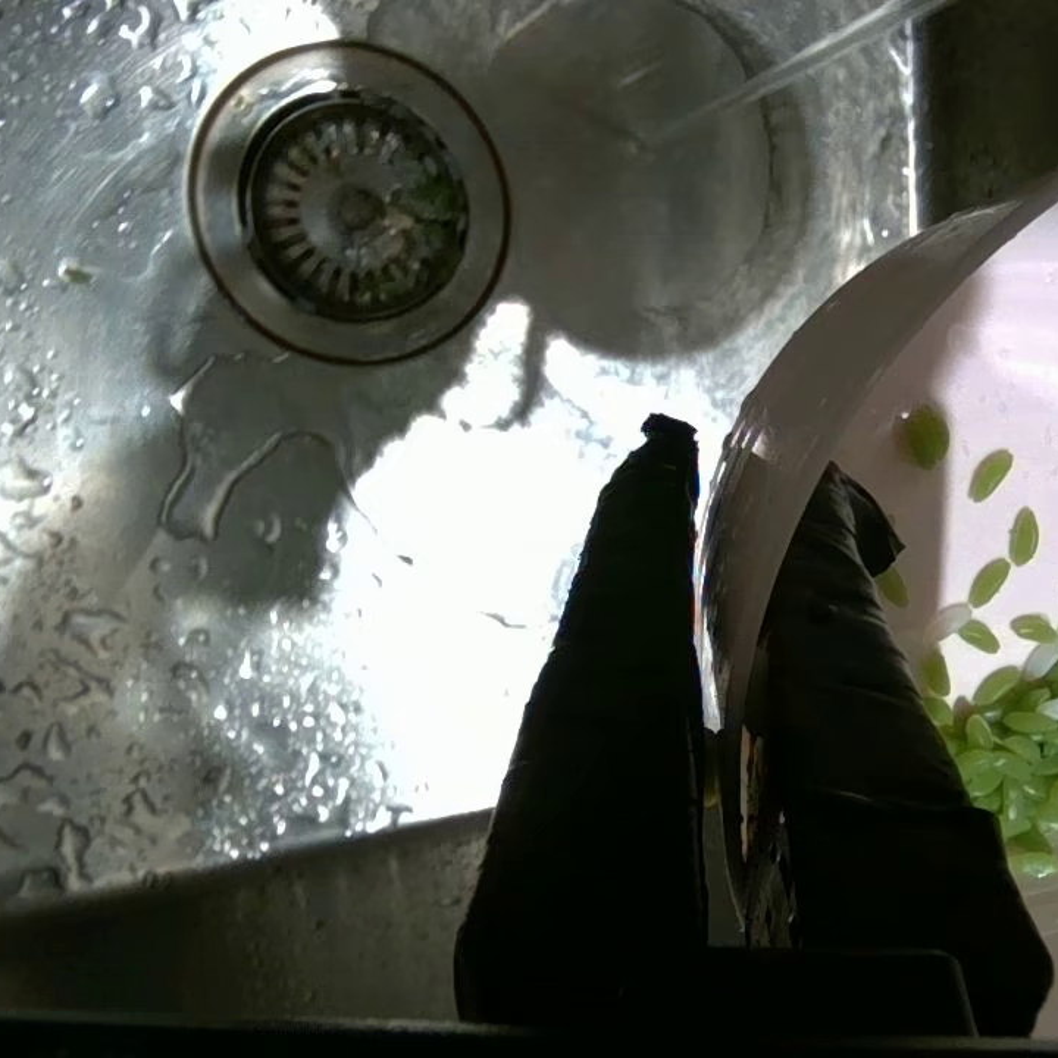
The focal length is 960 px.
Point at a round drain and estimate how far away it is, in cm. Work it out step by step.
Position in the image: (346, 185)
Edges: (188, 203), (506, 203)
Size in pixels = 506 - 188 = 318 px
Physical size ≈ 11.7 cm
Distance = focal length · physical size / size in pixels = 960 · 11.7 / 318 = 35.3 cm
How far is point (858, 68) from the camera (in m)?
0.39
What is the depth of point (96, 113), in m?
0.33
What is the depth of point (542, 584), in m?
0.43
